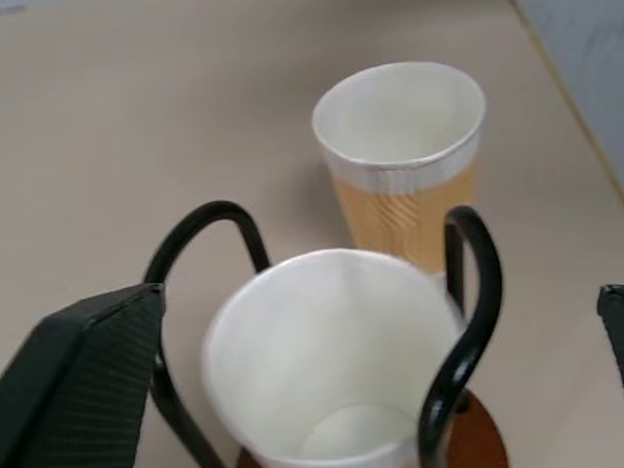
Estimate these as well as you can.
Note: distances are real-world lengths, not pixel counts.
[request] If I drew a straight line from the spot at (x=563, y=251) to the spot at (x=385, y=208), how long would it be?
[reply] 103 mm.
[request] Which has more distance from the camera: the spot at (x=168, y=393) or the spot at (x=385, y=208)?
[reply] The spot at (x=385, y=208).
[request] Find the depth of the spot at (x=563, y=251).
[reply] 307 mm.
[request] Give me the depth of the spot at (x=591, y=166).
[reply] 342 mm.
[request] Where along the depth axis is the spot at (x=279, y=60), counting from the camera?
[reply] 465 mm.
